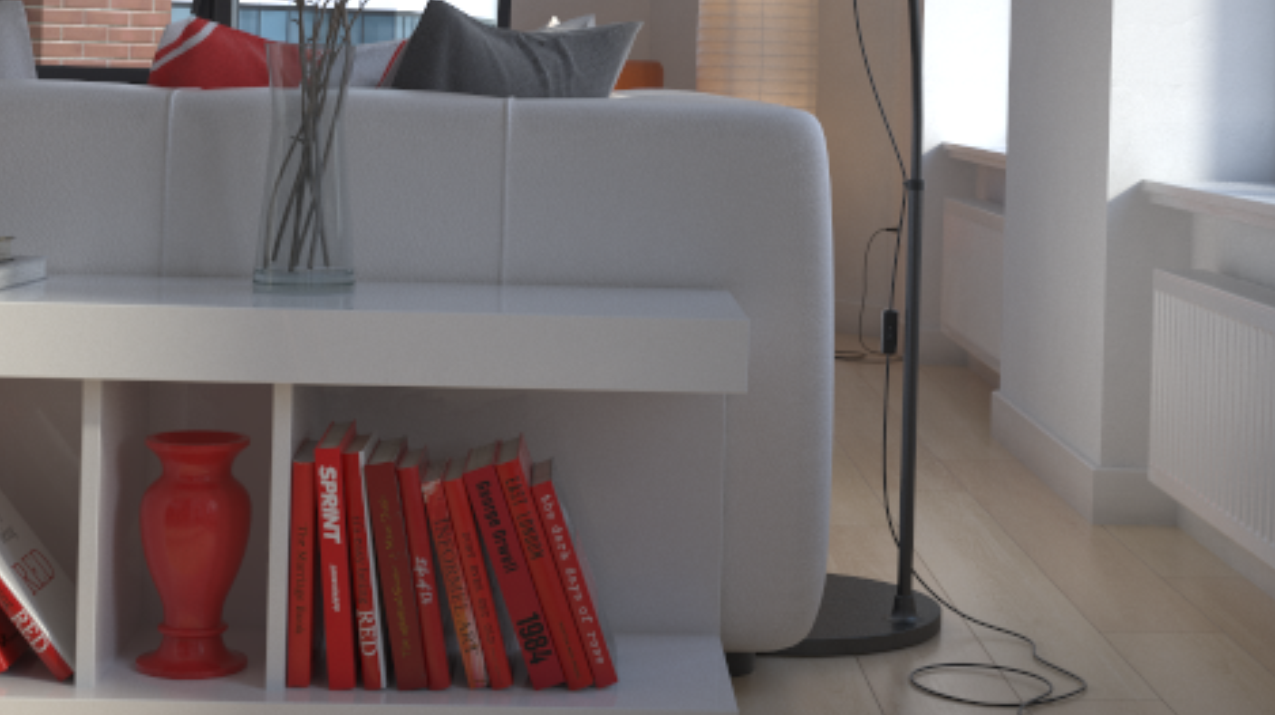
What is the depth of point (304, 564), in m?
2.696
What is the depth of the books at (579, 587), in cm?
274.6
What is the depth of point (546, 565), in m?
2.684
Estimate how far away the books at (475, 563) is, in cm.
272.9
